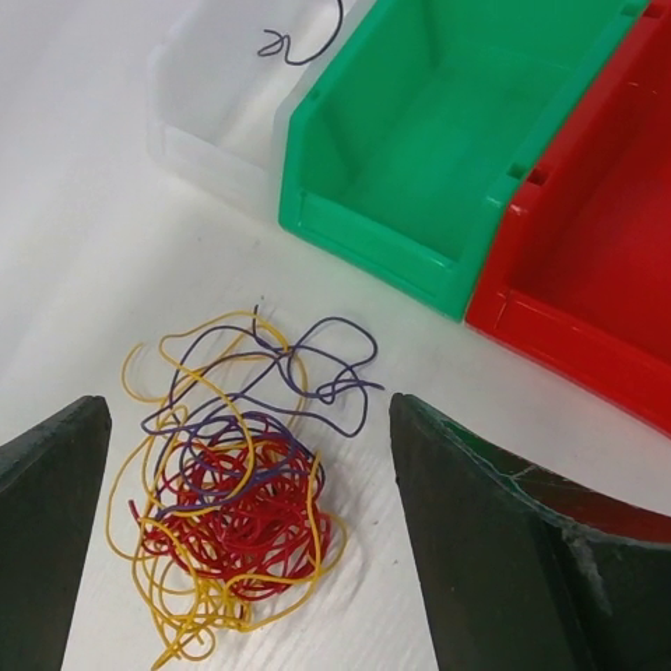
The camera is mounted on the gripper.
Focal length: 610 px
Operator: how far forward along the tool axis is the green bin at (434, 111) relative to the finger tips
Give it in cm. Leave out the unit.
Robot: 26.0
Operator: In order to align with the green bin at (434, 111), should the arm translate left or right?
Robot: right
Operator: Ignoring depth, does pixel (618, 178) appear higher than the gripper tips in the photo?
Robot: yes
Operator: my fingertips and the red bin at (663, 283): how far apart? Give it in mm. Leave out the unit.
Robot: 249
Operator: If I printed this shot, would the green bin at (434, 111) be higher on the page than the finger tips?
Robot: yes
